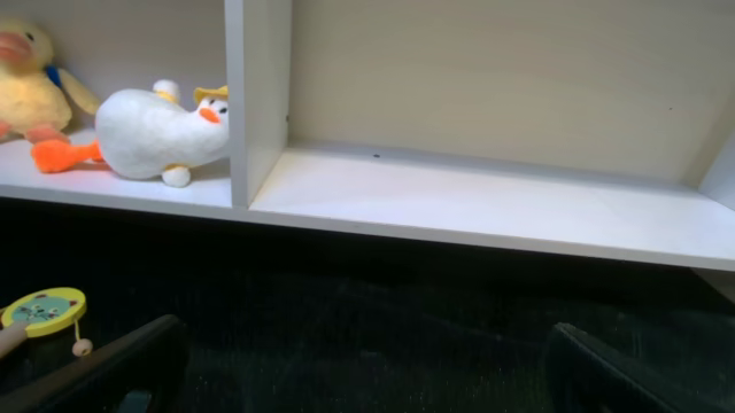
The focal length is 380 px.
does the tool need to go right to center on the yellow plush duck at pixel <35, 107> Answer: no
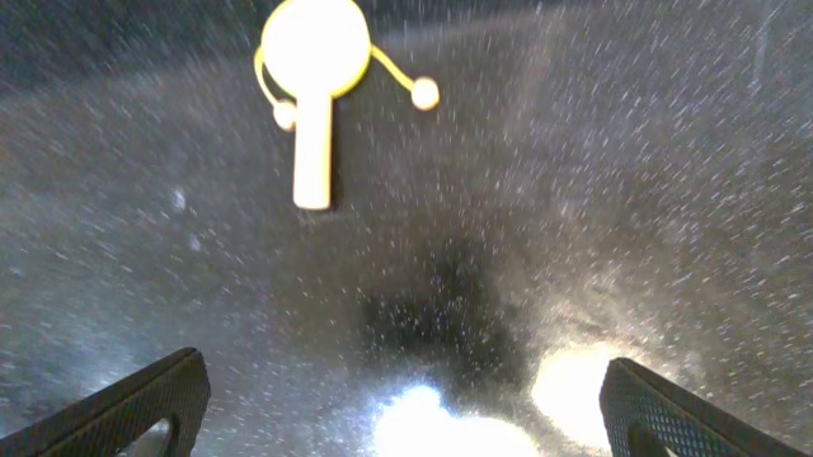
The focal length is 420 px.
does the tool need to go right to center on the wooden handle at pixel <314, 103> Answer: no
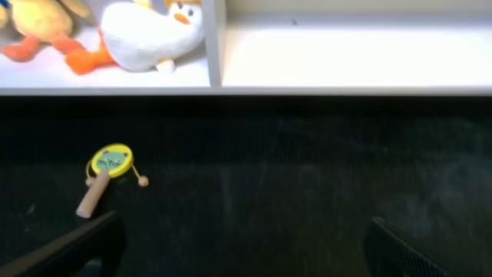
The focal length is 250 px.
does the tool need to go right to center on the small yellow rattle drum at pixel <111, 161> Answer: no
